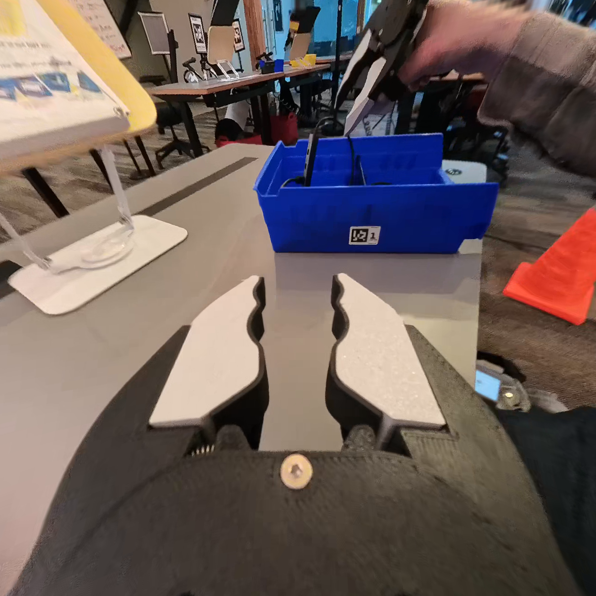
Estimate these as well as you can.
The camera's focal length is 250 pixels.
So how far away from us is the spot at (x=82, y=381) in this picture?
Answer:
Around 25.3 centimeters.
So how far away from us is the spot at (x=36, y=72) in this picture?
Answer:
Around 29.3 centimeters.
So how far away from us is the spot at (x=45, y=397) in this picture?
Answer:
Around 24.3 centimeters.
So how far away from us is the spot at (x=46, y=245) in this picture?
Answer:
Around 44.7 centimeters.
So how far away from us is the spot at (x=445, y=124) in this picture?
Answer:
Around 215.1 centimeters.
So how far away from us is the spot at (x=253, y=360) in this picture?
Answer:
Around 7.8 centimeters.
